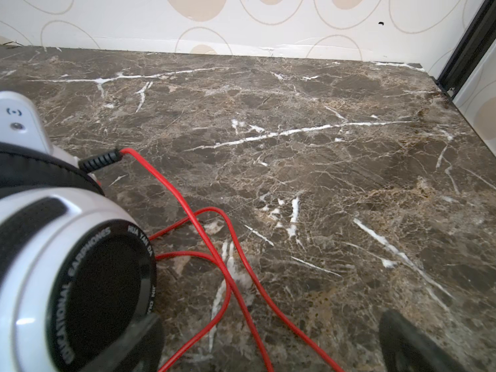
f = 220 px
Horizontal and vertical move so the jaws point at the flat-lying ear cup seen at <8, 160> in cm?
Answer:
left: 12.9 and up: 5.2
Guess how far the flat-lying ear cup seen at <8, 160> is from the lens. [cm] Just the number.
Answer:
11.0
